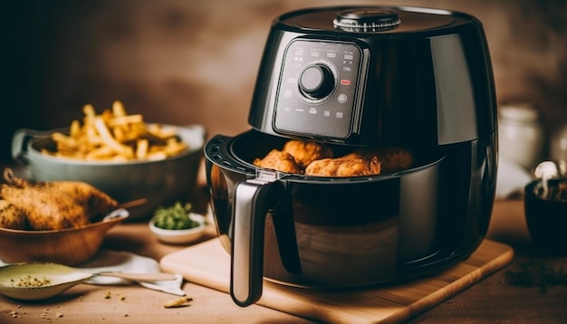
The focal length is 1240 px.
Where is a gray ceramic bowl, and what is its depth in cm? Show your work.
Location: (119, 174)
Edges: (14, 157), (195, 177)
Size in pixels = √((195 − 14)² + (177 − 157)²) = 182 px
Physical size ≈ 24.6 cm
Distance = focal length × physical size / size in pixels = 1240 × 24.6 / 182 = 167.6 cm
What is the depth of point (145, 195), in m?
1.667
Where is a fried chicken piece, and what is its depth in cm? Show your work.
Location: (345, 166)
Edges: (305, 169), (379, 164)
Size in pixels = √((379 − 305)² + (169 − 164)²) = 74 px
Physical size ≈ 8.2 cm
Distance = focal length × physical size / size in pixels = 1240 × 8.2 / 74 = 137.4 cm
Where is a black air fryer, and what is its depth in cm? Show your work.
Location: (349, 115)
Edges: (235, 300), (474, 17)
Size in pixels = √((474 − 235)² + (300 − 17)²) = 370 px
Physical size ≈ 40.8 cm
Distance = focal length × physical size / size in pixels = 1240 × 40.8 / 370 = 136.7 cm
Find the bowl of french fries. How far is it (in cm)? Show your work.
Location: (117, 156)
Edges: (12, 145), (198, 166)
Size in pixels = √((198 − 12)² + (166 − 145)²) = 187 px
Physical size ≈ 25.7 cm
Distance = focal length × physical size / size in pixels = 1240 × 25.7 / 187 = 170.4 cm
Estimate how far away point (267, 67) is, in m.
1.436
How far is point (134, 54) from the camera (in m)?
1.973
